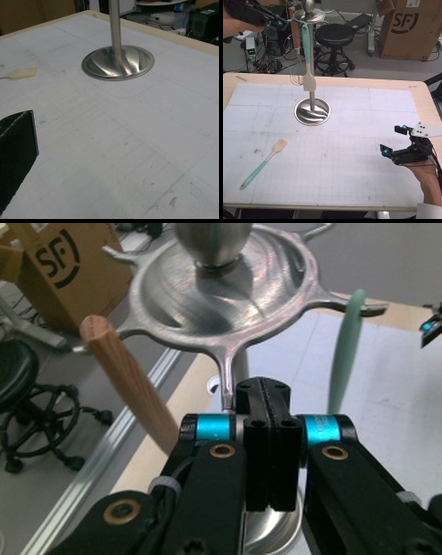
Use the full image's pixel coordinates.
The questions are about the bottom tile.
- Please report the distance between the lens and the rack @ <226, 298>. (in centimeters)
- 12.0cm
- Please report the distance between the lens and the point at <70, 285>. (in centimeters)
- 148.3cm
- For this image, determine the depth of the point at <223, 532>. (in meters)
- 0.049m
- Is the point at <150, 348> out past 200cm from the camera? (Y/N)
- N
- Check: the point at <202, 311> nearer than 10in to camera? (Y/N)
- Y
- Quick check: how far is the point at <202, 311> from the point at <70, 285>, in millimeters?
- 1617mm
